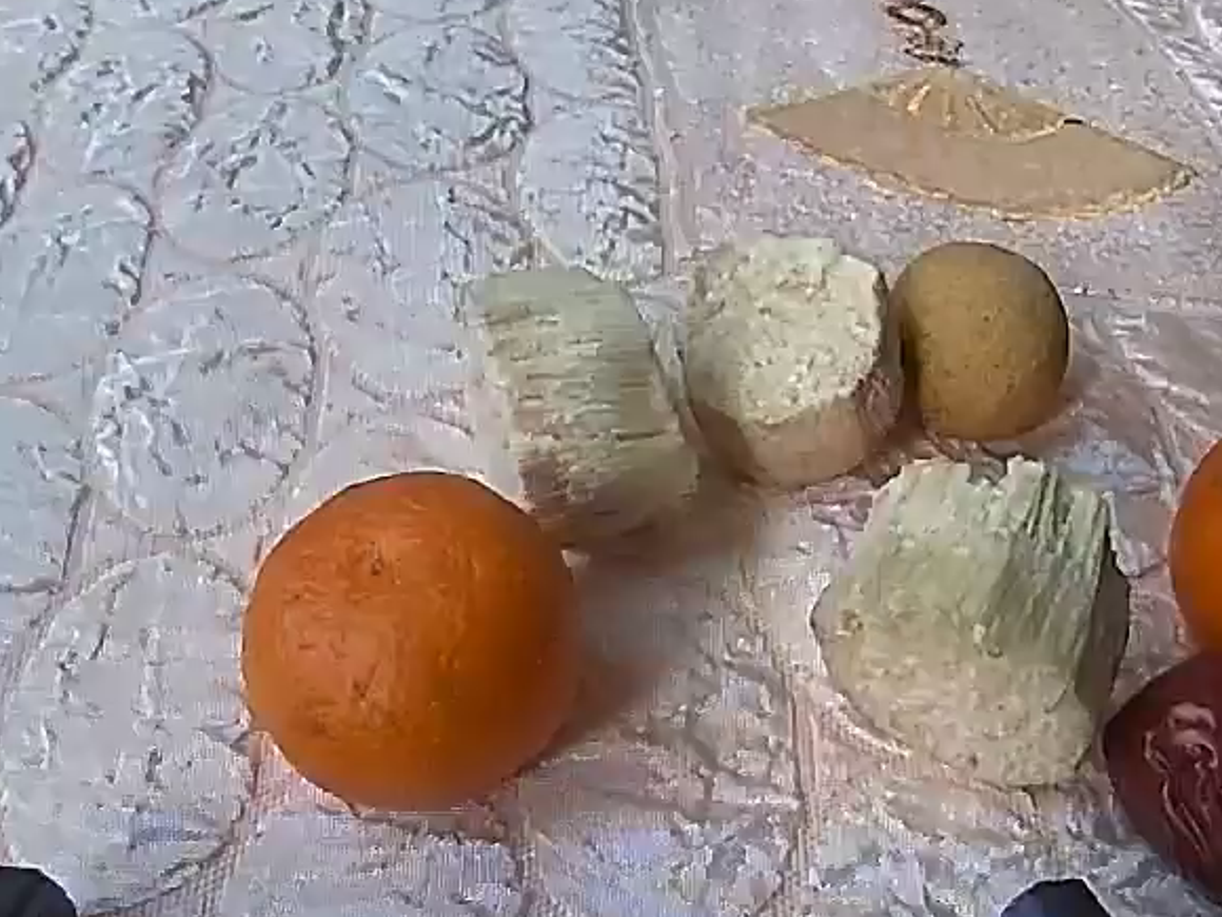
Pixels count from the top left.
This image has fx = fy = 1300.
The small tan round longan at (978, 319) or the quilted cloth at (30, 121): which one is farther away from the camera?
the quilted cloth

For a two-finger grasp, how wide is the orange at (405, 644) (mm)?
30 mm

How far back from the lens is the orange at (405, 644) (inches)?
4 in

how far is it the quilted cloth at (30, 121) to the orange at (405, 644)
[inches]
6 in

